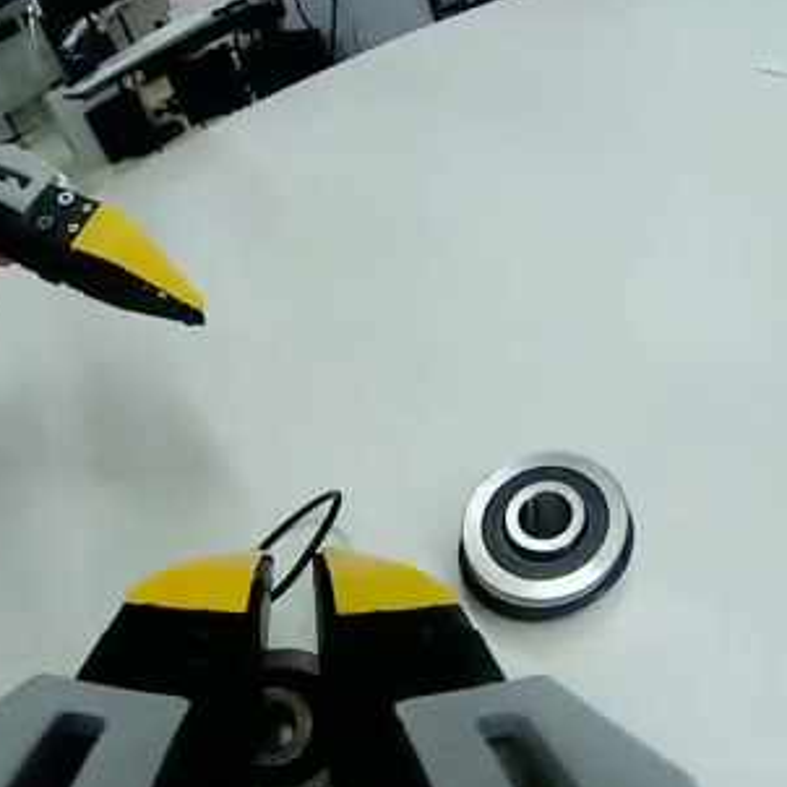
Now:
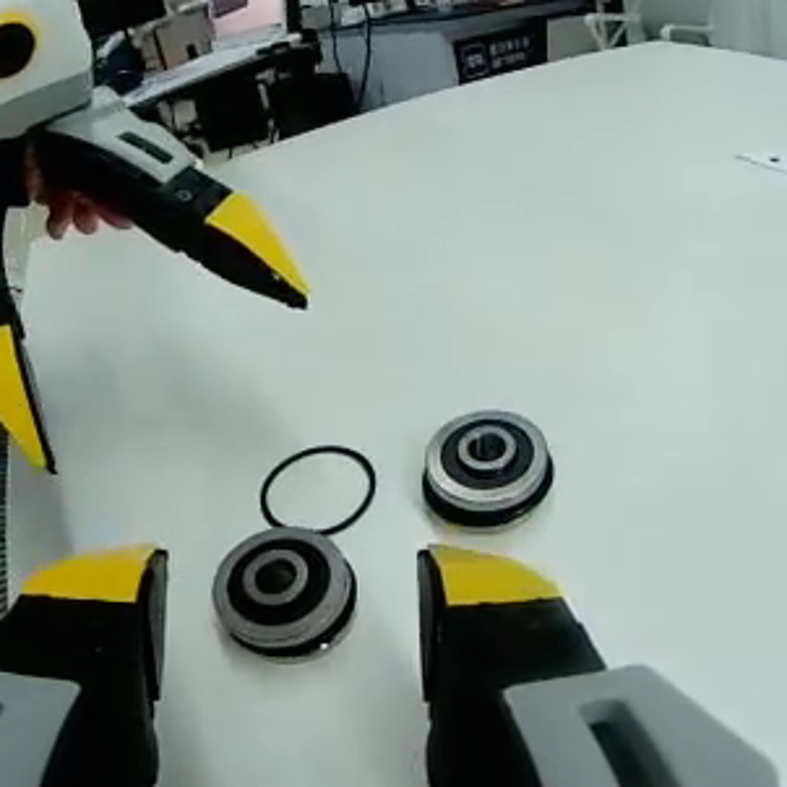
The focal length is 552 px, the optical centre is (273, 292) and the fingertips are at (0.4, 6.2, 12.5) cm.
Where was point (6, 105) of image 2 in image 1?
out of view
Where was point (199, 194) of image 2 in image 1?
[60, 217]
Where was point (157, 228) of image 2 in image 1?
[32, 260]
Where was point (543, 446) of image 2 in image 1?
[621, 503]
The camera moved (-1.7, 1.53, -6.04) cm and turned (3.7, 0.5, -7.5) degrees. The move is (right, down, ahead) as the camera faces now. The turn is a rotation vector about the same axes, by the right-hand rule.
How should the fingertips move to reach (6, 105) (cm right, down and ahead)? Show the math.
Match in image 1: out of view, so can't triangulate
Depth by eye: about 18.3 cm
Right of the camera: about -10.1 cm
Down from the camera: about -7.1 cm
Offset = (right, down, depth) - fingertips = (-10.1, -7.1, 18.3) - (0.4, 6.2, 12.5) = (-10.5, -13.3, 5.8) cm
If I closed now, would that point be between the fingertips? no
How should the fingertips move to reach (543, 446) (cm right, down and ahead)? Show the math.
Match in image 1: (621, 503)
Lens distortion: too large to triangulate
Depth by eye: about 16.2 cm
Right of the camera: about 8.9 cm
Down from the camera: about 5.1 cm
Offset = (right, down, depth) - fingertips = (8.9, 5.1, 16.2) - (0.4, 6.2, 12.5) = (8.5, -1.1, 3.7) cm
If I closed now, would that point be between the fingertips? no
